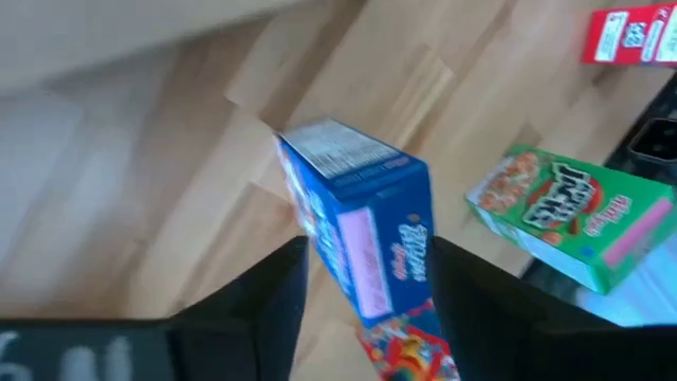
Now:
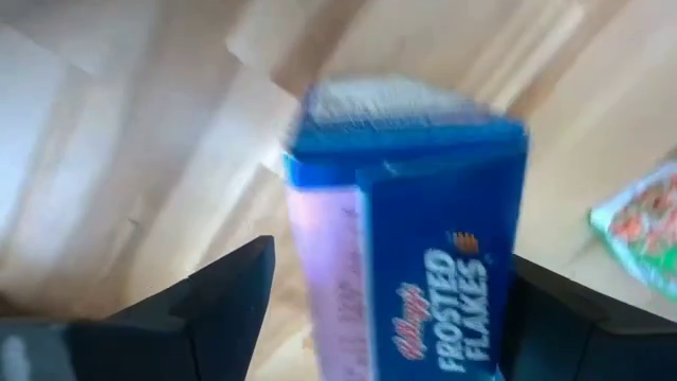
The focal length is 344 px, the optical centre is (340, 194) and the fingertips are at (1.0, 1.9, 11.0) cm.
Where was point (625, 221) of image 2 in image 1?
[485, 199]
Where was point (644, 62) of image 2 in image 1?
[486, 100]
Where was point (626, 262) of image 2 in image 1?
[490, 223]
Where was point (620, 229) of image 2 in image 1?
[483, 204]
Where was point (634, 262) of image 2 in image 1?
[493, 222]
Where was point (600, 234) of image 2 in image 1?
[473, 209]
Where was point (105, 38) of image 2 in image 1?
[120, 92]
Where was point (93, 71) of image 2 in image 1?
[107, 118]
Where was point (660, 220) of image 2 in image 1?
[502, 195]
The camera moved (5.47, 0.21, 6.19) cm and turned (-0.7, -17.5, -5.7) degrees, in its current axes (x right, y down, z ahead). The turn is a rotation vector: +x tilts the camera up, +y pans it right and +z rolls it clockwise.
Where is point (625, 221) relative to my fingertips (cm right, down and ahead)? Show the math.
Same point in image 1: (485, 199)
Lens distortion: small
Without the rotation = (485, 199) rotated by (0.7, 17.5, 5.7) degrees = (631, 219)
Disparity in x = 631 - 625 = 6 px, too small to triangulate
Estimated depth: about 18.3 cm
Right of the camera: about 15.4 cm
Down from the camera: about 1.5 cm
Offset = (right, down, depth) - fingertips = (15.4, 1.5, 18.3) - (1.0, 1.9, 11.0) = (14.4, -0.4, 7.3) cm
Would closing now pinch that exact spot? no
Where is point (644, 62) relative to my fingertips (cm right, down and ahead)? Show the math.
Same point in image 1: (486, 100)
Lens distortion: small
Without the rotation = (486, 100) rotated by (0.7, 17.5, 5.7) degrees = (646, 99)
Disparity in y = 99 - 62 = 37 px
Pixels from centre = 99 - 194 = -95 px
Depth = (focal length * move down - pixels from centre * move ahead) / disparity = (344 * 0.21 - (-95) * 6.19) / 37 = (72.24 - (-588.05)) / 37 = 660.29 / 37 = 17.8 cm
Right of the camera: about 15.9 cm
Down from the camera: about -6.9 cm
Offset = (right, down, depth) - fingertips = (15.9, -6.9, 17.8) - (1.0, 1.9, 11.0) = (14.9, -8.8, 6.8) cm
Would closing now pinch that exact spot? no
